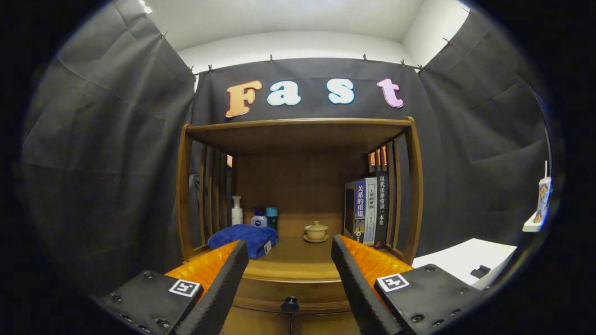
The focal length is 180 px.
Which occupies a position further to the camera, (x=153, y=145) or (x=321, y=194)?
(x=153, y=145)

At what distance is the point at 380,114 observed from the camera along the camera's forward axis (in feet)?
4.07

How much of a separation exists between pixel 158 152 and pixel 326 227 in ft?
3.34

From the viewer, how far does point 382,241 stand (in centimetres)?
48.7

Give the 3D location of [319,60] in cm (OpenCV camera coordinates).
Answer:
(21.2, -110.7, 140.3)

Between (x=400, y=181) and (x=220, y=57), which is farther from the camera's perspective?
(x=220, y=57)

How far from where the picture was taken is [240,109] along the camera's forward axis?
1319mm

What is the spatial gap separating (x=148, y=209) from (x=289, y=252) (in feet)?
2.62

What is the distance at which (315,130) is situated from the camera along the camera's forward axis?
450 mm

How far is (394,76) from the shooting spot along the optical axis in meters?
1.33

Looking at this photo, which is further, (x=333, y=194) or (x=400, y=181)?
(x=333, y=194)

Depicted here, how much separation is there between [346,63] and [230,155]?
143.1cm

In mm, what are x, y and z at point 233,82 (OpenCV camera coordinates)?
(-559, -860, 1384)

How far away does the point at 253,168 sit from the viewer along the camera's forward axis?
75.1cm

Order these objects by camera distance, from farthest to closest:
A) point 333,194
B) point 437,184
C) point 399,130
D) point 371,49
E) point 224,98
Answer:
point 371,49, point 224,98, point 437,184, point 333,194, point 399,130

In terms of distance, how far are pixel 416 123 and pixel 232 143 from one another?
1.35 metres

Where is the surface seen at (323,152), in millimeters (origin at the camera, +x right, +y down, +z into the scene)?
(100, -66, 711)

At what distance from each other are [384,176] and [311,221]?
0.36 m

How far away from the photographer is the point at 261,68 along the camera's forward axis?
140.4cm

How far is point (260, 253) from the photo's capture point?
46.4 centimetres

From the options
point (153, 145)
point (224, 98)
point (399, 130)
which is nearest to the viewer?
point (399, 130)

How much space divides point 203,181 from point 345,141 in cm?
45.9

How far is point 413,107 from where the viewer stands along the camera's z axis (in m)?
1.23
